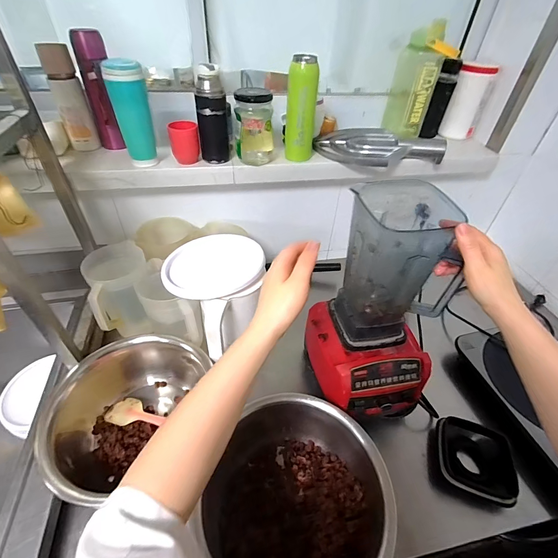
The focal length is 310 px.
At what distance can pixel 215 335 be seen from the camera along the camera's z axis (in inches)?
22.67

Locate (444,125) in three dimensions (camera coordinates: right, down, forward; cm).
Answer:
(50.5, -46.8, 94.1)

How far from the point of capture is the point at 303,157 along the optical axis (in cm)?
78.2

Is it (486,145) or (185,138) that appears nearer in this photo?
(185,138)

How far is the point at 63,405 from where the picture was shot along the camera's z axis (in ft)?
1.736

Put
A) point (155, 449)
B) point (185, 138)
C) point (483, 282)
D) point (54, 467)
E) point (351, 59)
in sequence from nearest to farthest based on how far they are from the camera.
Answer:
1. point (155, 449)
2. point (483, 282)
3. point (54, 467)
4. point (185, 138)
5. point (351, 59)

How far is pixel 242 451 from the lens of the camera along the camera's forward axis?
1.932 feet

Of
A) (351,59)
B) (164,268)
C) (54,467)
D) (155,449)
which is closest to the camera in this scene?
(155,449)

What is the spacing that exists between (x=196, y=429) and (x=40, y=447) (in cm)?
37.7

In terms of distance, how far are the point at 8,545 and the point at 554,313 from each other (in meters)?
1.300

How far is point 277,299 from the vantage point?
35.6cm

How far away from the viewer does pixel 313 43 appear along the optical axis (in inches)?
32.46

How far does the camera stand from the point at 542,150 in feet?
3.041

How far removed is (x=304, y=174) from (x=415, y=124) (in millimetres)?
366

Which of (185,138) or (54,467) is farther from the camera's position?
(185,138)

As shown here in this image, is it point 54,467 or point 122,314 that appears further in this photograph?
point 122,314

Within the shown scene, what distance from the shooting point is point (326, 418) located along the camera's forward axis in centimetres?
55.3

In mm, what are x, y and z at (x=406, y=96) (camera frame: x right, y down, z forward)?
(349, -499, 846)

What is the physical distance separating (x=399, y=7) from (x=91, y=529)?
46.75 inches

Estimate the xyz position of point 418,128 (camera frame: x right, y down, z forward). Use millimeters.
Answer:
(401, -433, 887)

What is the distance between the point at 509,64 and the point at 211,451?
1.145 meters

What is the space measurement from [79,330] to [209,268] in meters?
0.349

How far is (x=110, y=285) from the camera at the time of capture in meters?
0.639
